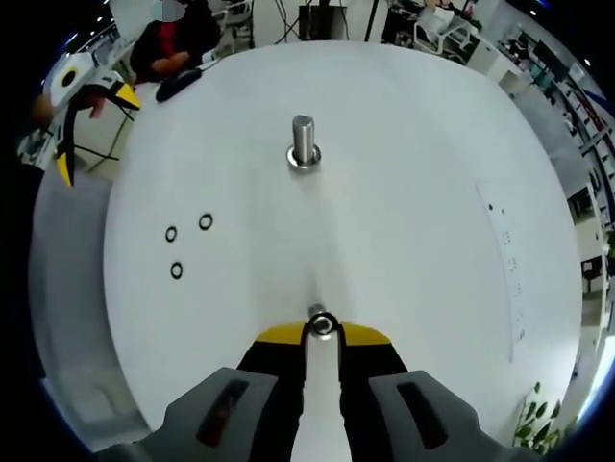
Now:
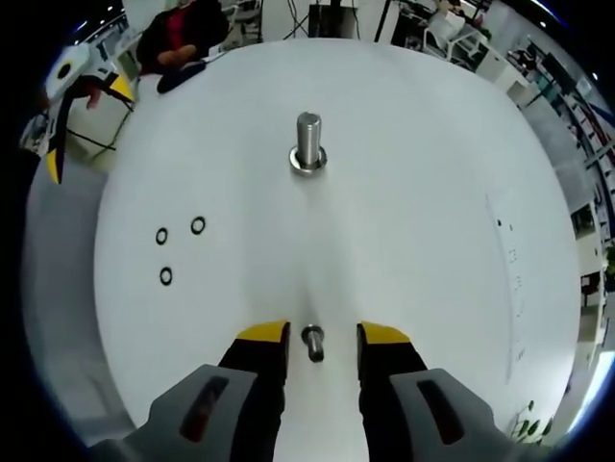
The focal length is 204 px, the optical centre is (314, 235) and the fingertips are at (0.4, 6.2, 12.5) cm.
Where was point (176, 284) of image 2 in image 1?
[186, 277]
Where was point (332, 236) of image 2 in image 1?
[330, 227]
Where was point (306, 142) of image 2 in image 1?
[301, 142]
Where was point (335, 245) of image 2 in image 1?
[333, 236]
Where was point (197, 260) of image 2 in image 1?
[206, 255]
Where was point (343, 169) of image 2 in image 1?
[337, 165]
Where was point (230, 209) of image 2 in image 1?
[234, 205]
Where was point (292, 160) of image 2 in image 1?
[290, 158]
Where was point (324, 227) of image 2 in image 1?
[321, 219]
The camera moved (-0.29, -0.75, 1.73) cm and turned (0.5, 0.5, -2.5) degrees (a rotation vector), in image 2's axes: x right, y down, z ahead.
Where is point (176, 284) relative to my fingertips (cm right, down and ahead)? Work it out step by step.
Same point in image 1: (186, 277)
Lens distortion: too large to triangulate
Depth by eye ≈ 16.3 cm
Right of the camera ≈ -13.6 cm
Down from the camera ≈ 4.7 cm
Offset = (right, down, depth) - fingertips = (-13.6, 4.7, 16.3) - (0.4, 6.2, 12.5) = (-14.0, -1.5, 3.8) cm
Would the fingertips close on that exact spot? no
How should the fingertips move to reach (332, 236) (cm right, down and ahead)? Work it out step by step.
Same point in image 1: (330, 227)
Lens distortion: small
Corrected for the turn = (330, 227) rotated by (-0.5, -0.5, 2.5) degrees = (329, 229)
Shift in y = 229 - 236 = -7 px, too small to triangulate
Depth by eye ≈ 18.4 cm
Right of the camera = (x - centre x) · depth / focal length = (332 - 314) · 18.4 / 204 = 1.6 cm
Down from the camera = (y - centre y) · depth / focal length = (236 - 235) · 18.4 / 204 = 0.1 cm
Offset = (right, down, depth) - fingertips = (1.6, 0.1, 18.4) - (0.4, 6.2, 12.5) = (1.2, -6.1, 5.9) cm
Would the fingertips close on that exact spot? no
